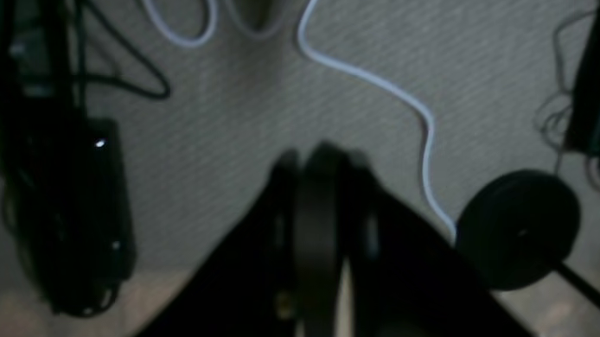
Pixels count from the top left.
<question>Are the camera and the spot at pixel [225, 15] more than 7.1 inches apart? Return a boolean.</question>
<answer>True</answer>
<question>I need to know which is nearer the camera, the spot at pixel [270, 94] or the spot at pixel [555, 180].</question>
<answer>spot at pixel [270, 94]</answer>
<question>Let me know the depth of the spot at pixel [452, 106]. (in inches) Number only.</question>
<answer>15.7</answer>
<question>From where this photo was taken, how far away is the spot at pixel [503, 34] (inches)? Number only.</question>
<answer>15.0</answer>
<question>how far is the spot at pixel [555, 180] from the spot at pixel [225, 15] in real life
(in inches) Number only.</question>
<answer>13.1</answer>
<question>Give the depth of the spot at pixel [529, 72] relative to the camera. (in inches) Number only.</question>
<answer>15.6</answer>
